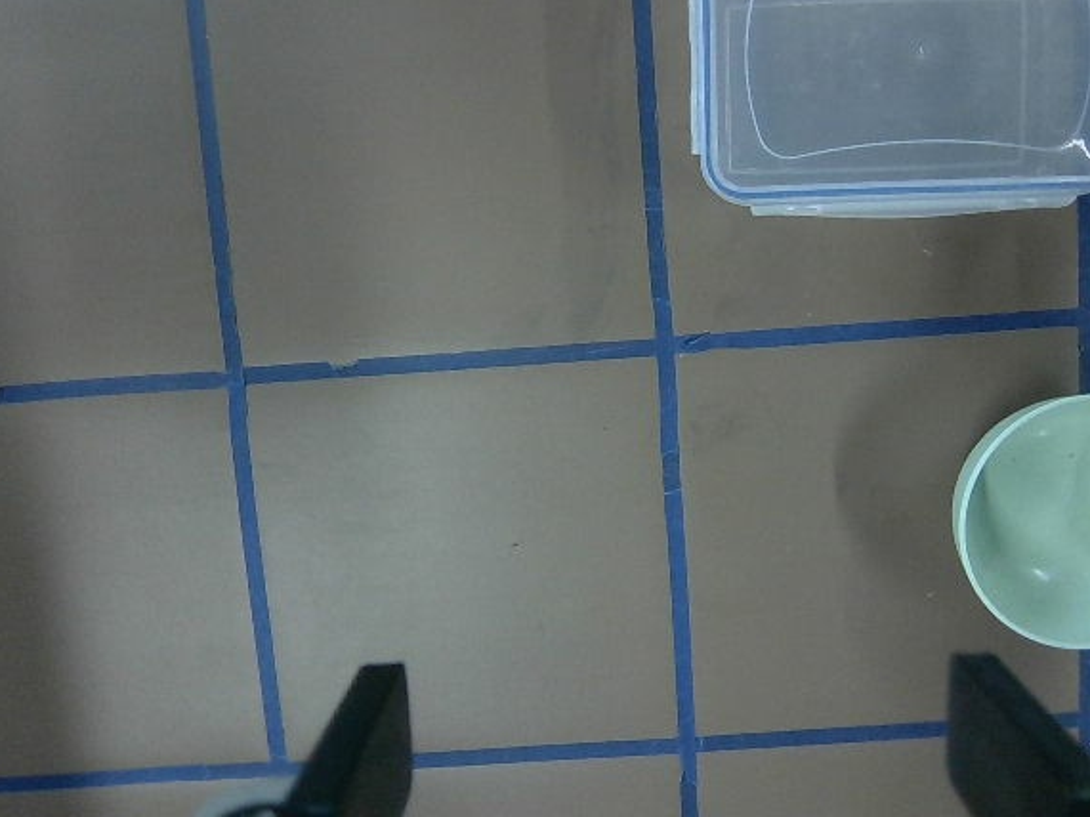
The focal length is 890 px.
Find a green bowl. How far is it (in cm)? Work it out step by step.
Location: (1085, 493)
Opposite edges: (1083, 396), (1083, 648)
Apparent size = 648 − 396 = 252 px
Physical size ≈ 13.3 cm
Distance from the camera = focal length × physical size / apparent size = 890 × 13.3 / 252 = 47.0 cm
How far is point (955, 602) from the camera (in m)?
0.519
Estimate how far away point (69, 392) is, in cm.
50.9
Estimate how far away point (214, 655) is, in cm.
52.7
